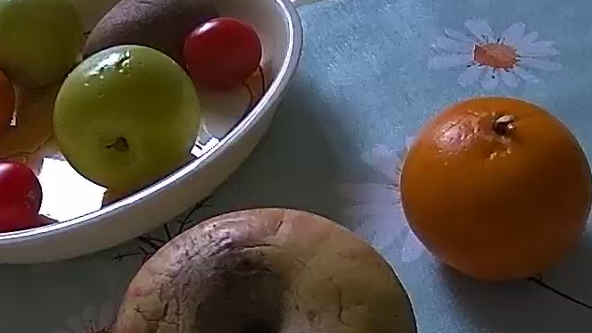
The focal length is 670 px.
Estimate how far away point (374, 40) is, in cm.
31.4
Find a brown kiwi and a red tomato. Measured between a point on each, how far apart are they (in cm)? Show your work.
Brown kiwi: pixel (161, 13), depth ≈ 28.7 cm
Red tomato: pixel (221, 50), depth ≈ 27.5 cm
Offset across the image ≈ 3.5 cm
Depth offset = 28.7 − 27.5 = 1.2 cm
Total distance = √(offset across the image² + depth offset²) = √(3.5² + 1.2²) = 3.7 cm
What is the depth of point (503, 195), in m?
0.179
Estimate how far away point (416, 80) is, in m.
0.286
